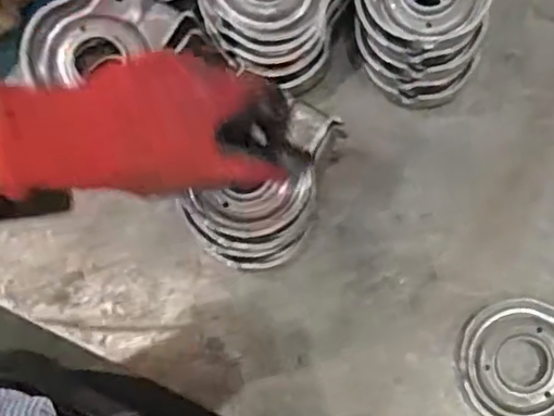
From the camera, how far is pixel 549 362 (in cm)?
47.6

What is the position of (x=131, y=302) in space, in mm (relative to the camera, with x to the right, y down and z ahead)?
(-118, 83, 578)

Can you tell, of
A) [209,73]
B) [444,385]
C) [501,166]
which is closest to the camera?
[209,73]

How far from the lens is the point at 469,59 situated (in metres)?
0.54

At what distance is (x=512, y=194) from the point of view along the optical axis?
54.3 cm

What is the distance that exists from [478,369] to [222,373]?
212 mm

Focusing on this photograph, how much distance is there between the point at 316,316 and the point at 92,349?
0.19m

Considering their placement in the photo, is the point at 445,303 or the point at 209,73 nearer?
the point at 209,73

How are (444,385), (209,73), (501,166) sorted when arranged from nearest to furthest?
(209,73) → (444,385) → (501,166)

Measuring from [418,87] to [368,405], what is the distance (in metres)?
0.28

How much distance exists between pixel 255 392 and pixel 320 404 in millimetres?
54

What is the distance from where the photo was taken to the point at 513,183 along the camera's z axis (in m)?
0.55

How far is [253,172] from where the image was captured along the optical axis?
0.39m

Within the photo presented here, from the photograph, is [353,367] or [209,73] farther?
[353,367]

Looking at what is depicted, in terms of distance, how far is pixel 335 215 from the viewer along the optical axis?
56.4 cm

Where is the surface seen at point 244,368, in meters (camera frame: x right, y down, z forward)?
(-0.025, 0.134, 0.537)

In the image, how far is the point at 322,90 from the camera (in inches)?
24.28

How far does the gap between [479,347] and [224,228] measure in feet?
0.74

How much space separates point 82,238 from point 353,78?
0.28 m

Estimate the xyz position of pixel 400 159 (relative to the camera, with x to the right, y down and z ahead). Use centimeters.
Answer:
(11.1, -4.3, 57.6)

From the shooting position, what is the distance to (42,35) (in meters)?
0.61

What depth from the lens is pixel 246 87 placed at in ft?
1.25

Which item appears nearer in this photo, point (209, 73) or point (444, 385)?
point (209, 73)
